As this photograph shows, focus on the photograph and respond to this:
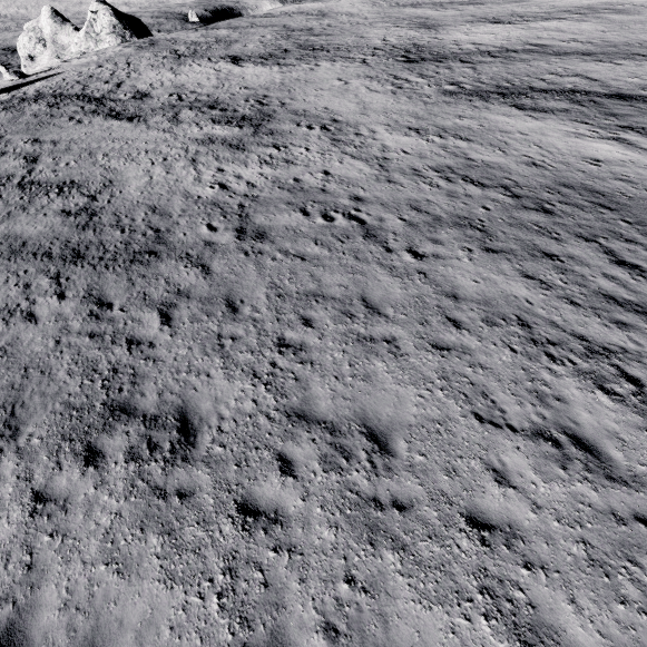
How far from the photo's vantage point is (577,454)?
693 centimetres

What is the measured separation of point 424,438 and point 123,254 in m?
12.0

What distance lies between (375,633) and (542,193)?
1601 centimetres

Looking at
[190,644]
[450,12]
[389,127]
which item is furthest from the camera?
[450,12]

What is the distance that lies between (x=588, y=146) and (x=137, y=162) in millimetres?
23328

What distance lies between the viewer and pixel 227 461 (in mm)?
7172

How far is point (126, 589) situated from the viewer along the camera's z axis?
5.69 meters

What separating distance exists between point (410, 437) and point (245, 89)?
32938 mm

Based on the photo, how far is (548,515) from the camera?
20.3ft

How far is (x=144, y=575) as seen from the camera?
5819 millimetres

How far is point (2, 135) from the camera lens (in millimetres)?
24087

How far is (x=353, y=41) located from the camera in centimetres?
4606

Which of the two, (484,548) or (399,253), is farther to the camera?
(399,253)

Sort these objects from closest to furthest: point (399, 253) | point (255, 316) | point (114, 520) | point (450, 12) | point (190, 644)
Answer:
point (190, 644), point (114, 520), point (255, 316), point (399, 253), point (450, 12)

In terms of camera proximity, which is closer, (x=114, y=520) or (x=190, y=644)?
(x=190, y=644)

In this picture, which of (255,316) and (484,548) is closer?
(484,548)

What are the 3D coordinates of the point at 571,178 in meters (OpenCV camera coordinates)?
(10.66, -6.19, 15.54)

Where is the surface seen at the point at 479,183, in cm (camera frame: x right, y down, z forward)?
(677, -607, 1568)

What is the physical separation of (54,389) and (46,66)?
73009 millimetres

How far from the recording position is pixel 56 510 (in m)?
6.64

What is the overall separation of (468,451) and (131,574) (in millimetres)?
6448

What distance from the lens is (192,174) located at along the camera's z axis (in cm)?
1800

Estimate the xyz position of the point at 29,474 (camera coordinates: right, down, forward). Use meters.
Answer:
(-6.00, 3.10, 7.16)
